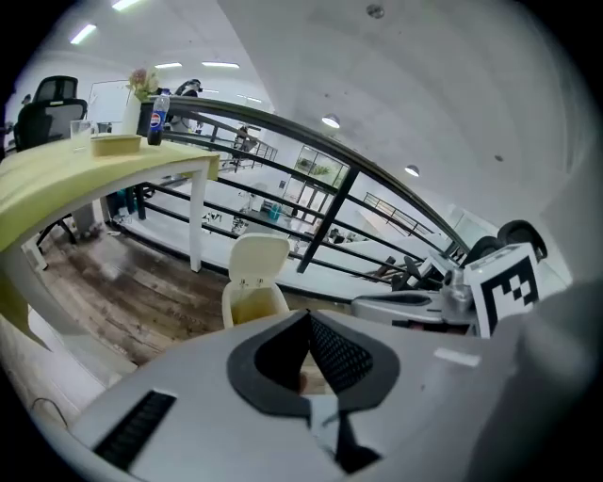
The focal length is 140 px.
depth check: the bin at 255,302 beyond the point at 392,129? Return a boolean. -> False
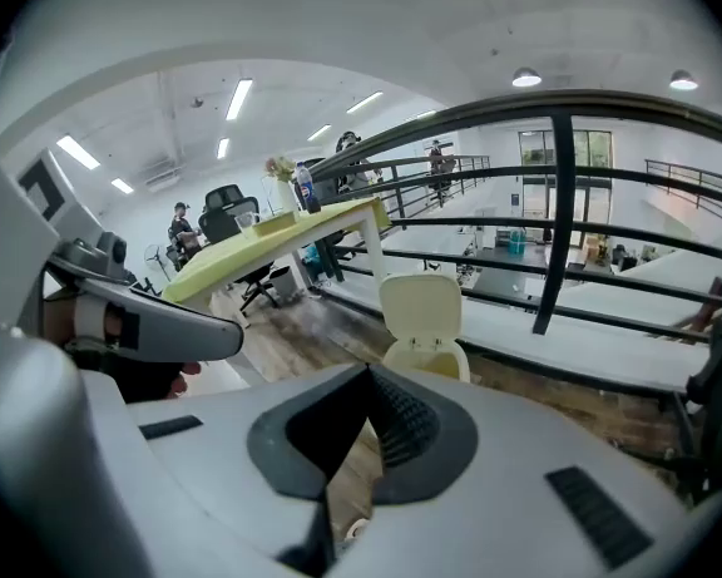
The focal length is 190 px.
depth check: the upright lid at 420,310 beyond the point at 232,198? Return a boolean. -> False
